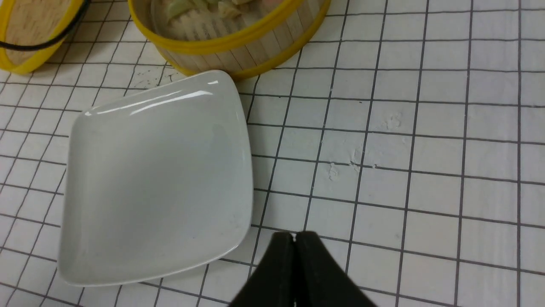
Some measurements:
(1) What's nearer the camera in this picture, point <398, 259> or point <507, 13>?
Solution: point <398, 259>
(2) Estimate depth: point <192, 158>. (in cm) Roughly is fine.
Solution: 46
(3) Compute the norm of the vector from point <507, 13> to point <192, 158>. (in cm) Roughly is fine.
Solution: 39
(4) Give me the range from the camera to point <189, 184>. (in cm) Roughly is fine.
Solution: 45
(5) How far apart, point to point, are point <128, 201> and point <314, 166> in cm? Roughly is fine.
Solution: 23
